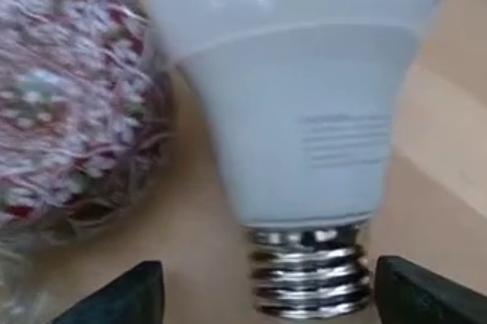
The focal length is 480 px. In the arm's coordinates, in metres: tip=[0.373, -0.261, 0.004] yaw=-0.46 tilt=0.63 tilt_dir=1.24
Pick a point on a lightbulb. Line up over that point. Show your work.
Lightbulb: at (300, 74)
Spot straight below the gripper: (273, 284)
Error right in the picture ≈ 0.005 m
Error up in the picture ≈ 0.030 m
Picture right, in the arm's axes = (cos(yaw), sin(yaw)) = (cos(-0.46), sin(-0.46)) = (0.896, -0.444)
Picture up, in the arm's axes = (-sin(yaw), cos(yaw)) = (0.444, 0.896)
Move = error right × picture right + error up × picture up = 0.005 × (0.896, -0.444) + 0.030 × (0.444, 0.896) = (0.018, 0.025) m
New position = tip + move = (0.373, -0.261) + (0.018, 0.025) = (0.391, -0.236) m
Length of the move = √(0.018² + 0.025²) = 0.031 m
Lined up to begin with (within 0.02 m)? 0.031 ≥ 0.02, so no
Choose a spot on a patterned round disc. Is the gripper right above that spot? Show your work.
Patterned round disc: at (9, 89)
Spot straight below the gripper: (273, 284)
Error right in the picture ≈ -0.045 m
Error up in the picture ≈ 0.029 m
Picture right, in the arm's axes = (cos(yaw), sin(yaw)) = (cos(-0.46), sin(-0.46)) = (0.896, -0.444)
Picture up, in the arm's axes = (-sin(yaw), cos(yaw)) = (0.444, 0.896)
Move = error right × picture right + error up × picture up = -0.045 × (0.896, -0.444) + 0.029 × (0.444, 0.896) = (-0.027, 0.046) m
New position = tip + move = (0.373, -0.261) + (-0.027, 0.046) = (0.346, -0.215) m
Length of the move = √((-0.027)² + 0.046²) = 0.053 m
Lined up (within 0.02 m)? 0.053 ≥ 0.02, so no
